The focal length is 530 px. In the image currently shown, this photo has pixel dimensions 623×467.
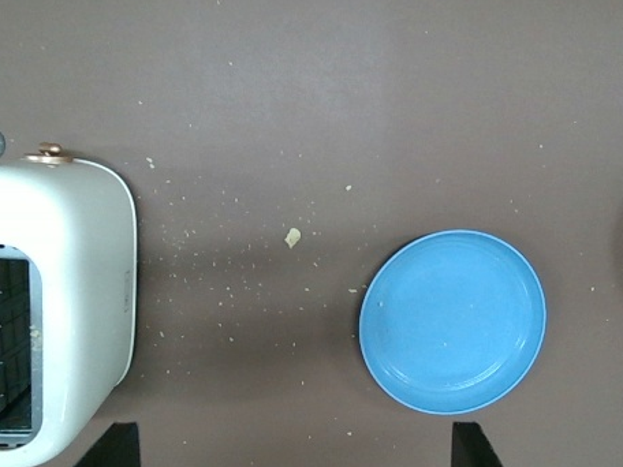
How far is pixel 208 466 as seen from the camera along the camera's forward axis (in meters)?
0.571

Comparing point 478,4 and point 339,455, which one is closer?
point 478,4

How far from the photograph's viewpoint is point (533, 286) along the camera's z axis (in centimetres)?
54.3

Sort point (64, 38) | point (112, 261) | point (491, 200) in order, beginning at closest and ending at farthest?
1. point (112, 261)
2. point (64, 38)
3. point (491, 200)

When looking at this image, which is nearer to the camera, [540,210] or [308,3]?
[308,3]

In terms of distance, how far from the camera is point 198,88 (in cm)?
51.1

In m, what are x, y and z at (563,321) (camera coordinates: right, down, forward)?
(0.279, 0.098, 0.573)

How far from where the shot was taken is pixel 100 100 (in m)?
0.507

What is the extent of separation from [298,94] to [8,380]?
0.345 m

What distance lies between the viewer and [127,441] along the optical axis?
0.471 ft

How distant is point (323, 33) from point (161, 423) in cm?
43.1

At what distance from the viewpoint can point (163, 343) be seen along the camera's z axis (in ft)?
1.795

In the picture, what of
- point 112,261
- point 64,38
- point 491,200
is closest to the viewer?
point 112,261

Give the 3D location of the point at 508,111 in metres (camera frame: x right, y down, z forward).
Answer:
(0.203, -0.125, 0.534)

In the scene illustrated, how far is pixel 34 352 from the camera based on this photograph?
377 millimetres

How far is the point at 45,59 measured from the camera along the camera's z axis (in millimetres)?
498

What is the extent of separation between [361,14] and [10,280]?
1.262ft

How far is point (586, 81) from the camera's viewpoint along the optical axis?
53.4 cm

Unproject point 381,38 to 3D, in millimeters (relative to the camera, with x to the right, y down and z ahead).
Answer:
(69, -191, 515)

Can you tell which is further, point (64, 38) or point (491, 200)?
point (491, 200)

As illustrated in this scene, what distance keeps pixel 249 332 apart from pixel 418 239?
20.0 cm

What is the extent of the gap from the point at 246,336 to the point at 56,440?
0.206m

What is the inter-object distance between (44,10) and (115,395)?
38.0cm
